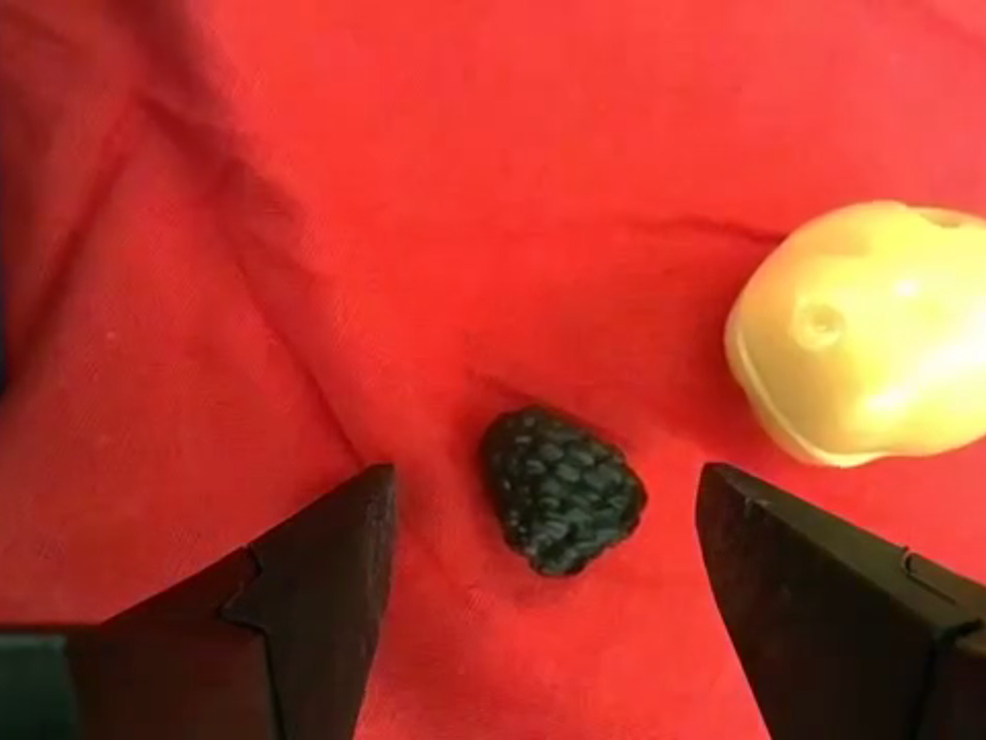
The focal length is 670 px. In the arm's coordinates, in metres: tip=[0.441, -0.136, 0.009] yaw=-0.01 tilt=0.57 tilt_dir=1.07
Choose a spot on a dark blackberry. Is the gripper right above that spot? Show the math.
Dark blackberry: pixel (563, 488)
Where the gripper would land: (523, 493)
Offset right in the image ≈ 0.007 m
Offset up in the image ≈ 0.000 m
Image right, in the arm's axes = (cos(yaw), sin(yaw)) = (cos(-0.01), sin(-0.01)) = (1.000, -0.010)
Image up, in the arm's axes = (-sin(yaw), cos(yaw)) = (0.010, 1.000)
Move = offset right × image right + offset up × image up = 0.007 × (1.000, -0.010) + 0.000 × (0.010, 1.000) = (0.007, 0.000) m
Target = tip + move = (0.441, -0.136) + (0.007, 0.000) = (0.448, -0.136) m
Length of the move = √(0.007² + 0.000²) = 0.007 m
Lined up (within 0.02 m)? 0.007 < 0.02, so yes
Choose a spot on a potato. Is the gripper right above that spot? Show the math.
Potato: pixel (892, 331)
Where the gripper would land: (523, 493)
Offset right in the image ≈ 0.051 m
Offset up in the image ≈ 0.025 m
Image right, in the arm's axes = (cos(yaw), sin(yaw)) = (cos(-0.01), sin(-0.01)) = (1.000, -0.010)
Image up, in the arm's axes = (-sin(yaw), cos(yaw)) = (0.010, 1.000)
Move = offset right × image right + offset up × image up = 0.051 × (1.000, -0.010) + 0.025 × (0.010, 1.000) = (0.051, 0.024) m
Target = tip + move = (0.441, -0.136) + (0.051, 0.024) = (0.492, -0.112) m
Length of the move = √(0.051² + 0.024²) = 0.056 m
Lined up (within 0.02 m)? 0.056 ≥ 0.02, so no
